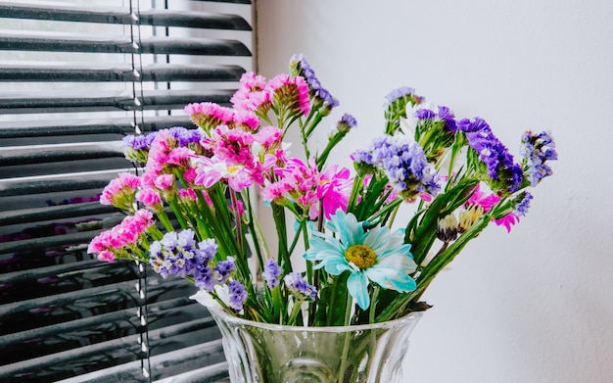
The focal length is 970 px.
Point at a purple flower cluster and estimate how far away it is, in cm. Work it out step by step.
Location: (401, 165)
Edge pixels: (372, 146), (440, 189)
Size in pixels = √((440 - 372)² + (189 - 146)²) = 80 px
Physical size ≈ 5.1 cm
Depth = focal length · physical size / size in pixels = 970 · 5.1 / 80 = 61.8 cm
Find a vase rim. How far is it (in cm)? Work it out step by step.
Location: (316, 329)
Edge pixels: (207, 308), (414, 323)
Size in pixels = √((414 - 207)² + (323 - 308)²) = 208 px
Physical size ≈ 15.2 cm
Depth = focal length · physical size / size in pixels = 970 · 15.2 / 208 = 70.9 cm
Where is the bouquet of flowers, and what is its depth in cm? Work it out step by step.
Location: (315, 204)
Edge pixels: (100, 200), (550, 172)
Size in pixels = √((550 - 100)² + (200 - 172)²) = 451 px
Physical size ≈ 32.5 cm
Depth = focal length · physical size / size in pixels = 970 · 32.5 / 451 = 69.9 cm
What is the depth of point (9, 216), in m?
0.860
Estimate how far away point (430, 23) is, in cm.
87.0
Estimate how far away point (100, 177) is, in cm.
91.6
